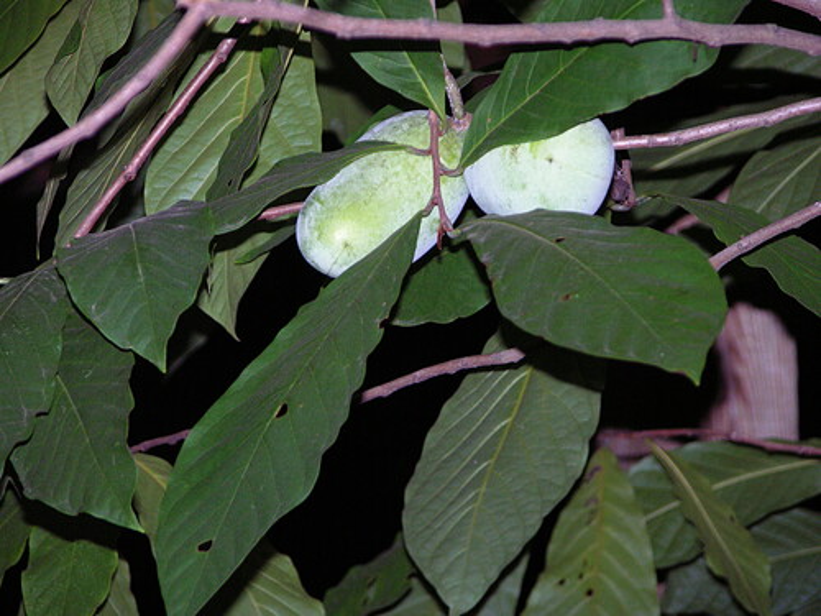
How far is it from the pair of fruit at (412,184) over to the pale green fruit at (380,196), in m?
Answer: 0.017 meters
The pair of fruit at (412,184) — how long is it?
[1] 0.155 meters
[2] 0.073 meters
Answer: 1
Quick question, how long is the pale green fruit at (380,196)?
[1] 0.061 meters
[2] 0.038 meters
[3] 0.096 meters
[4] 0.153 meters
Answer: 3
